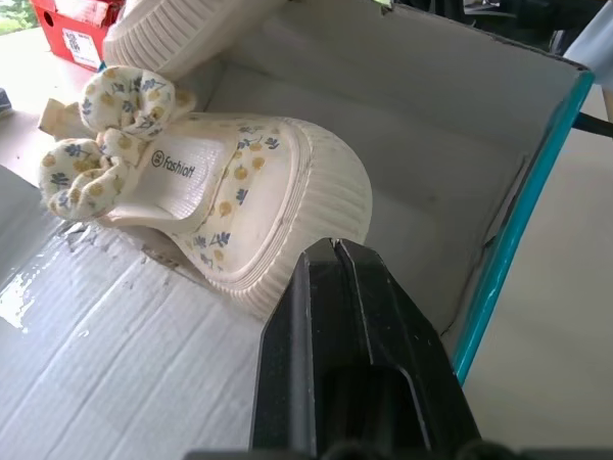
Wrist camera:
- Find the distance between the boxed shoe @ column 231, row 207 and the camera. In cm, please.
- 14.8 cm
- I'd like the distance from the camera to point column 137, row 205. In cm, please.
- 16.4 cm
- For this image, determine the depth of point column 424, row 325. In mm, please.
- 67 mm
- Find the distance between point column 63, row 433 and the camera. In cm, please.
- 15.7 cm
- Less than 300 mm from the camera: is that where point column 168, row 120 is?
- Yes
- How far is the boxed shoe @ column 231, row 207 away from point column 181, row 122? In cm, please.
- 4.9 cm
